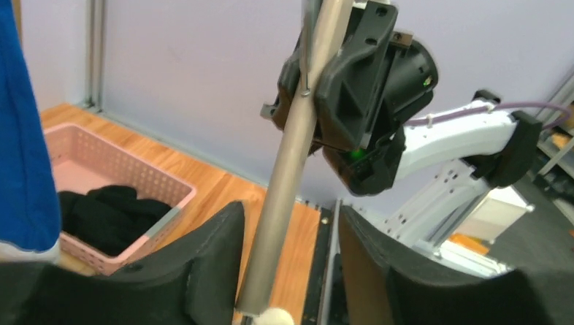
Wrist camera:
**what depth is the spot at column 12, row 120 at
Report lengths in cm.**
Its depth is about 14.9 centimeters.

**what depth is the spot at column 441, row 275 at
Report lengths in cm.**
Its depth is about 6.4 centimeters.

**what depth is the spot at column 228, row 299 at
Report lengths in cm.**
Its depth is about 10.9 centimeters.

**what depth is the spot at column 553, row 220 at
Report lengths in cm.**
Its depth is about 340.5 centimeters.

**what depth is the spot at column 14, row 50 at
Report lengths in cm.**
Its depth is about 13.5 centimeters.

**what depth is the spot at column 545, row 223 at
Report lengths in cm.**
Its depth is about 324.7 centimeters.

